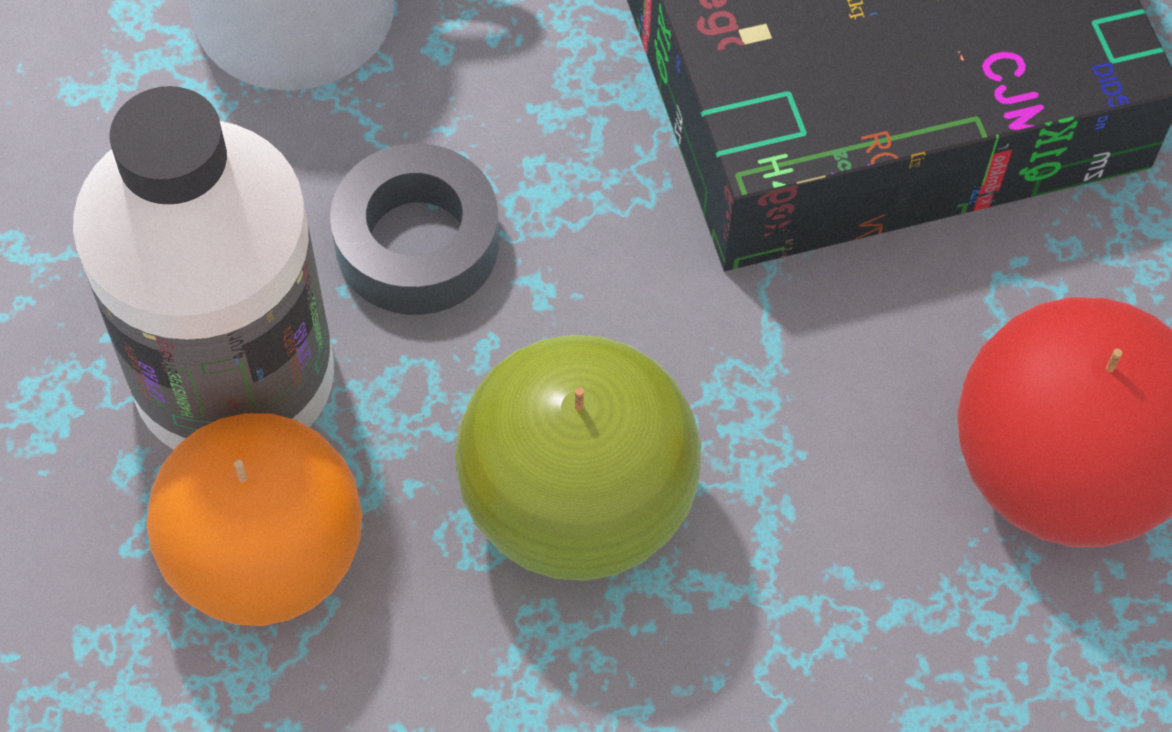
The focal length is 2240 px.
camera to the bottle located at (203, 268) distance pls
No need to be exact. Answer: around 62 cm
Can you tell how far the spot at pixel (465, 364) is from the camera? No need to be exact. Answer: around 73 cm
How far do you reckon the bottle located at (203, 268) is from the spot at pixel (1141, 398)? No need to be exact. Answer: around 27 cm
Where along the depth axis is the spot at pixel (1141, 398), counting from the camera? No need to be exact. Answer: around 65 cm
